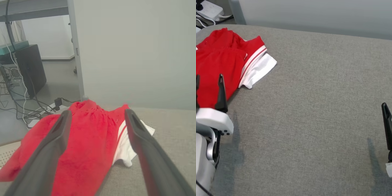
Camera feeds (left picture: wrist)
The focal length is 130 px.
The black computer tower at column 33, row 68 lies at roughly 1420 millimetres from the camera.
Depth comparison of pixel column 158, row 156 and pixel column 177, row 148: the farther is pixel column 177, row 148.
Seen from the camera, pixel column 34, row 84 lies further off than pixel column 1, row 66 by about 239 millimetres.
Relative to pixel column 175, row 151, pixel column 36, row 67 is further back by 1252 millimetres.
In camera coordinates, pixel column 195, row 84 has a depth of 599 millimetres.
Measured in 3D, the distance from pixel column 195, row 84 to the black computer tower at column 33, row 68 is 1416 millimetres.
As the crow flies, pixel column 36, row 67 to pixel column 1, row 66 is 350 millimetres.
